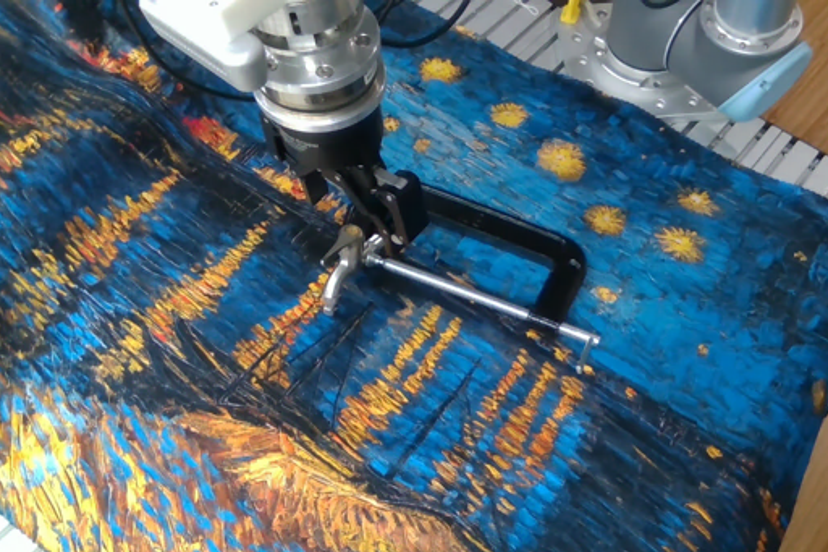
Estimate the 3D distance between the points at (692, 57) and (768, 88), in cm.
10.0
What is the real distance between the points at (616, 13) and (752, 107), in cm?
22.1
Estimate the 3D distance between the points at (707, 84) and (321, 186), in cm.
50.1
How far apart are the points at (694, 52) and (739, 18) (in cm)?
9.4
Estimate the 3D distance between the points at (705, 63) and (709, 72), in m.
0.010
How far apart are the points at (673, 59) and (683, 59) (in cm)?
1.6
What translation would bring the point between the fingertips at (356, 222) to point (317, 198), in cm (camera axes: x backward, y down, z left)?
-0.9, -2.2, 3.6
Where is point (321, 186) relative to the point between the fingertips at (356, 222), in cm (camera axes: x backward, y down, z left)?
-0.3, -3.1, 3.2
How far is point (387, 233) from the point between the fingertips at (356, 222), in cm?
6.9
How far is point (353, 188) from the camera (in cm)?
56.2
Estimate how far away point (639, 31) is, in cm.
93.9
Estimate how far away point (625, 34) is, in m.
0.964
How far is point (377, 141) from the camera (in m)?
0.533
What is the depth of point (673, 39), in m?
0.905
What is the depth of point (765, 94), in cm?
85.6
